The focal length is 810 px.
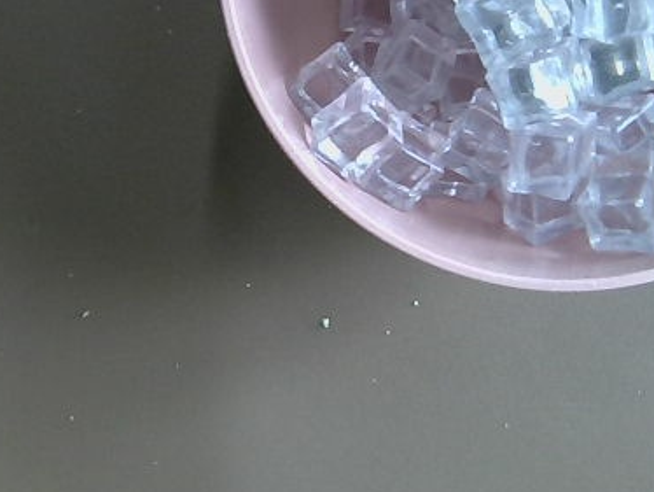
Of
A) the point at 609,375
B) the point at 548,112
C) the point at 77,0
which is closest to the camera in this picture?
the point at 548,112

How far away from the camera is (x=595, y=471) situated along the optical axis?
1.132ft

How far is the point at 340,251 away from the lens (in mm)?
332

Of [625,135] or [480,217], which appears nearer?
[625,135]

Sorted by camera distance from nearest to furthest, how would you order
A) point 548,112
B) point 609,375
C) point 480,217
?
point 548,112
point 480,217
point 609,375

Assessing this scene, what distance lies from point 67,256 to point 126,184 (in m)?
0.04

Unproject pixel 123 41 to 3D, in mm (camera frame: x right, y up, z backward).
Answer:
(-83, 83, -320)

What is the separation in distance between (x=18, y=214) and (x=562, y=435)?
240mm

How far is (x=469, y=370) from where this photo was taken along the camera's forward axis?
1.112 ft

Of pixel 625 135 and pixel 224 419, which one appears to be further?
pixel 224 419

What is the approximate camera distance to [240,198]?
1.077ft

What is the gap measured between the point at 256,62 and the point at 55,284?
148 mm

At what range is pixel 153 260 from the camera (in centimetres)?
32.8

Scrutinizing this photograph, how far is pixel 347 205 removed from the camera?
233 millimetres

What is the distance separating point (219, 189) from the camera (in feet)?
1.07

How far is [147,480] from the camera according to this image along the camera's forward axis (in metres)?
0.34

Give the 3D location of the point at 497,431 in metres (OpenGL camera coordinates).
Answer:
(0.069, -0.075, -0.342)

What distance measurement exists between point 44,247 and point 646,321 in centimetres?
24.6

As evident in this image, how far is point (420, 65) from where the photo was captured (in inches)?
10.61

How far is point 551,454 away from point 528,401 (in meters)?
0.02

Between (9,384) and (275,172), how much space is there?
0.462ft

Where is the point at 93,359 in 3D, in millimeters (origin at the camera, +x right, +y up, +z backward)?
(-96, -47, -331)
